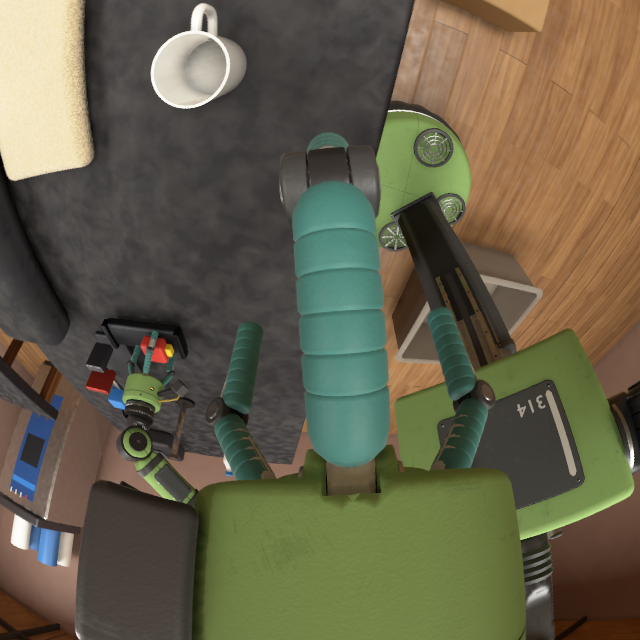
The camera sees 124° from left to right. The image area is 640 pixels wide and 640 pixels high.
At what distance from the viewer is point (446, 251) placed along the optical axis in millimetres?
738

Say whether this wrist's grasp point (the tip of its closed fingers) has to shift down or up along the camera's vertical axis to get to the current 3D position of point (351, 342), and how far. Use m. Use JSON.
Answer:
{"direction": "down", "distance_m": 0.022}

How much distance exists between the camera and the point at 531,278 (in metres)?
1.484

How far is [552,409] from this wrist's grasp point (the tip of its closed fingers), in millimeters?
302

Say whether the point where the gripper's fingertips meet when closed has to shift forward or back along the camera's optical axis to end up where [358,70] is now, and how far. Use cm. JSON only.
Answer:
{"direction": "forward", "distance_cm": 12.6}

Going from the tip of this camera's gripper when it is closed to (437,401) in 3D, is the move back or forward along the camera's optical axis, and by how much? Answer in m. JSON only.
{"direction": "forward", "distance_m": 0.222}

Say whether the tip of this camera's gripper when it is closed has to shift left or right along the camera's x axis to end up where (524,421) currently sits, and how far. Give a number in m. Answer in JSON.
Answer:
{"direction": "right", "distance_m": 0.222}

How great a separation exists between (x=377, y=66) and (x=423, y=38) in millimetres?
847

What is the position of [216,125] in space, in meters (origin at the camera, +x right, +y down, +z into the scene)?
(-0.133, -0.250, 0.306)

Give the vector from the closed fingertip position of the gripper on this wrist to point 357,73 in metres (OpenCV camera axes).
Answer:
(0.035, -0.271, 0.129)

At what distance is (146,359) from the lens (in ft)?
1.690

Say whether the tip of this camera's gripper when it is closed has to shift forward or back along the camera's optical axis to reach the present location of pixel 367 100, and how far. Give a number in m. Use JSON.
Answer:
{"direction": "forward", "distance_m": 0.156}

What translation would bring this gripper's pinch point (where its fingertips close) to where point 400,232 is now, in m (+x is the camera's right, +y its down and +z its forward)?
(0.290, -0.307, 0.909)

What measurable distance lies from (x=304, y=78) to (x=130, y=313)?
1.906ft

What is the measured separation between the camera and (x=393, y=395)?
100.76 inches

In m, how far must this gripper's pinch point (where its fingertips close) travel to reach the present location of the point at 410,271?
1.452

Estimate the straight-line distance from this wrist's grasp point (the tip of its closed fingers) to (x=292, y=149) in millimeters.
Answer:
293

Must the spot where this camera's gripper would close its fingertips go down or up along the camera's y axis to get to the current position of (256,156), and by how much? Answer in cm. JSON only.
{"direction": "up", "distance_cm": 19.8}

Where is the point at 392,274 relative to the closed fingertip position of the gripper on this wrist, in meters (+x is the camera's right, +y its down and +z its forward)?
(0.370, -0.219, 1.373)

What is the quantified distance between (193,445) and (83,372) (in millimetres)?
724
